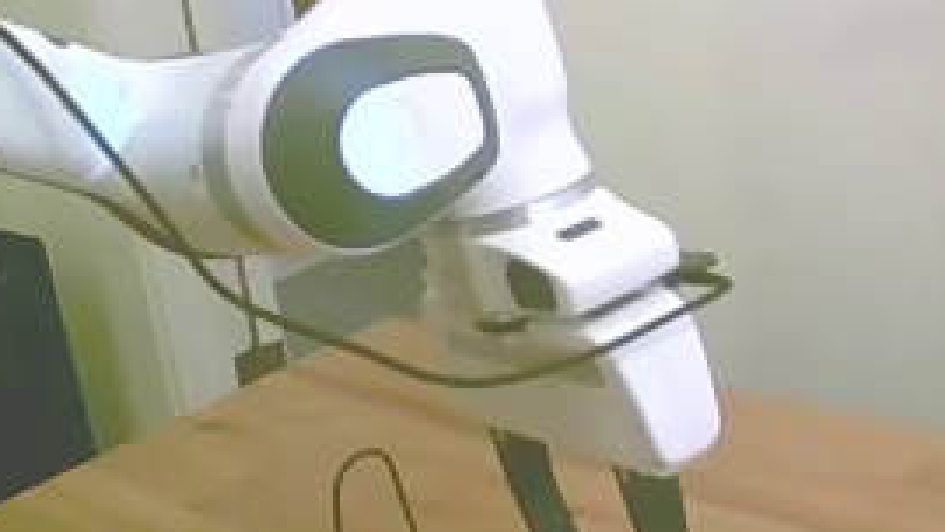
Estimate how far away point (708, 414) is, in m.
0.61
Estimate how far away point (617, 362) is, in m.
0.59
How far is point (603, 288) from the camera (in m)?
0.59
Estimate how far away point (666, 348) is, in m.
0.60
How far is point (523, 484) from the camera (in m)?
0.73
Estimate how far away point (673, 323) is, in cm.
60.5
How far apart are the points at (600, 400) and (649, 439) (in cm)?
3.6
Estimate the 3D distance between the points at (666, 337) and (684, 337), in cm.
0.9
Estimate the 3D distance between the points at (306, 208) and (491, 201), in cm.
10.0
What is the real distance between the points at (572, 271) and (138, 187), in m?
0.20
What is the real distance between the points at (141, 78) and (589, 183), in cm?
20.9
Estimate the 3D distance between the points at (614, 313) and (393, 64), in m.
0.14
